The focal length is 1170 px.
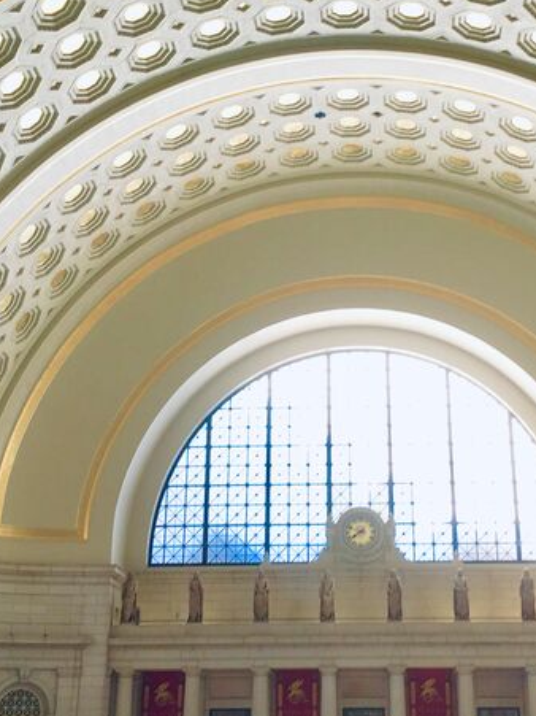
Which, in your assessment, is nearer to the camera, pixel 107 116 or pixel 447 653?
pixel 107 116

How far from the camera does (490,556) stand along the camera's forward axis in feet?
121

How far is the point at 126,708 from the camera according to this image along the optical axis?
114 ft

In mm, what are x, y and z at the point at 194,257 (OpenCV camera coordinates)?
(-2234, -3035, 35538)

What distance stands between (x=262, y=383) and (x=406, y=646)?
943 centimetres

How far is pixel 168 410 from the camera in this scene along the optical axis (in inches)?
1448

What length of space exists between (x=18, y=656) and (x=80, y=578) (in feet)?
8.59

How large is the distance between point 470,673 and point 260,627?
20.1 ft

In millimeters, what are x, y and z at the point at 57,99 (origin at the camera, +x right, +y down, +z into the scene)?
(-4768, -5853, 26345)

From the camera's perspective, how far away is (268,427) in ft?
125

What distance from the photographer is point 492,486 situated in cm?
3735

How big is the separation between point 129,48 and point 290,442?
16183 mm

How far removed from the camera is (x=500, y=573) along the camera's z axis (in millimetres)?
36411

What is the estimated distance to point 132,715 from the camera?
115 ft

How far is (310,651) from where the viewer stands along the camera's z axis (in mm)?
34750

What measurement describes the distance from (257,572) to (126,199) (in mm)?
12287

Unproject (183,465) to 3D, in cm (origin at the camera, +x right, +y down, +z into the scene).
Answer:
(-269, 340, 3811)

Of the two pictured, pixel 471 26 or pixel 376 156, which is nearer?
pixel 471 26

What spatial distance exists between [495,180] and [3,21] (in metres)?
16.1

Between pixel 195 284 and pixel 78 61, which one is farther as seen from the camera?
pixel 195 284

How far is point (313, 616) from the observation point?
3634 cm
